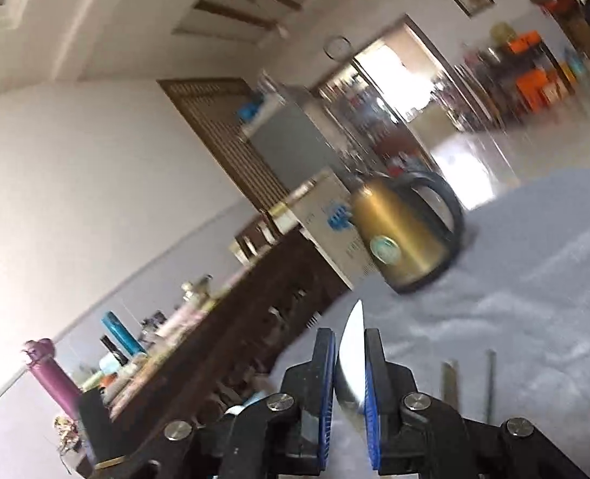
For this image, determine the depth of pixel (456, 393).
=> 1.0ft
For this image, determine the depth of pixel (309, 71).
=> 14.6ft
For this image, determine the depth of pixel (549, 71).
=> 9.0ft
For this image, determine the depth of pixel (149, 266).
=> 5.9ft
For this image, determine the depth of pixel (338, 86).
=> 14.5ft
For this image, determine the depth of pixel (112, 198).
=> 6.0ft
